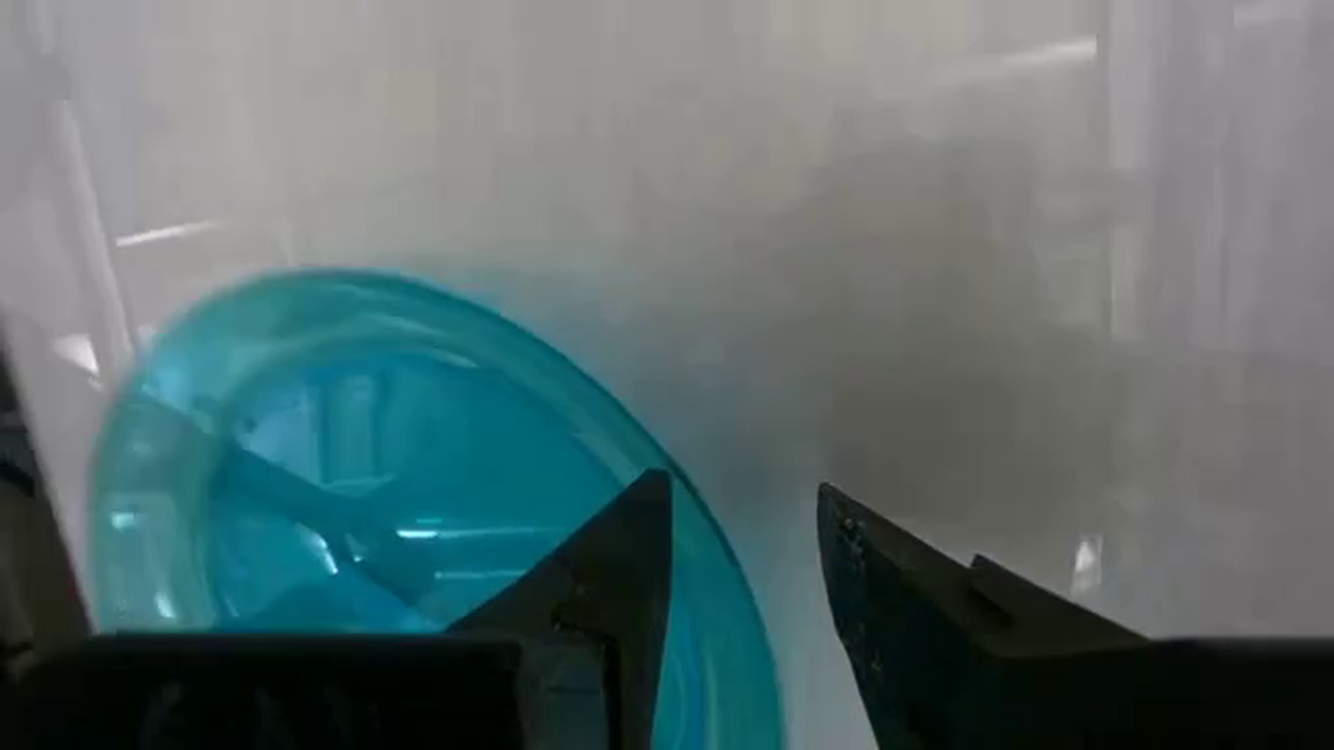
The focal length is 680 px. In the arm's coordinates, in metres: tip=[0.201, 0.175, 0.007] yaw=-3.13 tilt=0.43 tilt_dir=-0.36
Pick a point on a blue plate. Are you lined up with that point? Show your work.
Blue plate: pixel (447, 440)
Where the gripper would land: (743, 483)
Gap right in the picture ~ -0.061 m
Gap up in the picture ~ 0.001 m
Picture right, in the arm's axes = (cos(yaw), sin(yaw)) = (cos(-3.13), sin(-3.13)) = (-1.000, -0.012)
Picture up, in the arm's axes = (-sin(yaw), cos(yaw)) = (0.012, -1.000)
Move = gap right * picture right + gap up * picture up = -0.061 * (-1.000, -0.012) + 0.001 * (0.012, -1.000) = (0.061, 0.000) m
Target = tip + move = (0.201, 0.175) + (0.061, 0.000) = (0.262, 0.175) m
Distance to move = sqrt(0.061**2 + 0.000**2) = 0.061 m
Lined up (within 0.02 m)? 0.061 >= 0.02, so no
